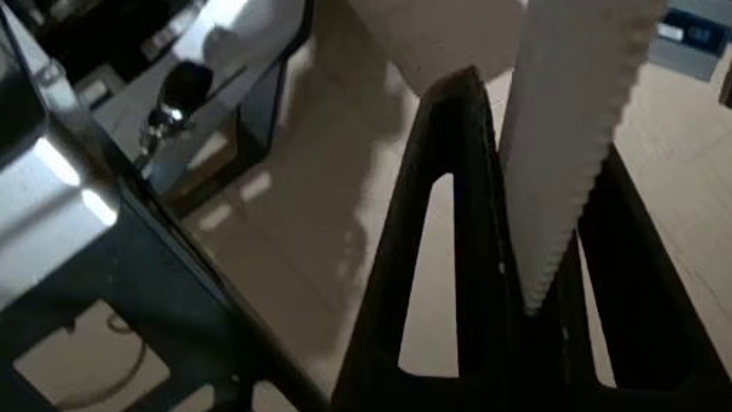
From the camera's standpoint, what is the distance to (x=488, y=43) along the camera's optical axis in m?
0.317

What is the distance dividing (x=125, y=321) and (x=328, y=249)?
704 millimetres

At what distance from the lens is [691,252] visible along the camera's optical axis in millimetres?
1268

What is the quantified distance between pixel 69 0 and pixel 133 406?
49.1cm

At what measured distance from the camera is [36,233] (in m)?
0.431

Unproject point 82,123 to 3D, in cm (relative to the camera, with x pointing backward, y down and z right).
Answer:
(-45.2, -4.1, -13.6)

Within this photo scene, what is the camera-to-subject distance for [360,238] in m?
1.173

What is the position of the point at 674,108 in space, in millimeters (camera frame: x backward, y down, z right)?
(-1175, -129, 402)

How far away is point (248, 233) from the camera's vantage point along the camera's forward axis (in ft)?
3.765

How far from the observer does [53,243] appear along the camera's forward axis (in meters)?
0.434

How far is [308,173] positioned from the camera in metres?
1.117

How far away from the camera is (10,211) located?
0.427 m

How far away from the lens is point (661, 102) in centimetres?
117.3

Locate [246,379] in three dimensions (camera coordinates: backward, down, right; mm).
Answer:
(-469, 85, -58)
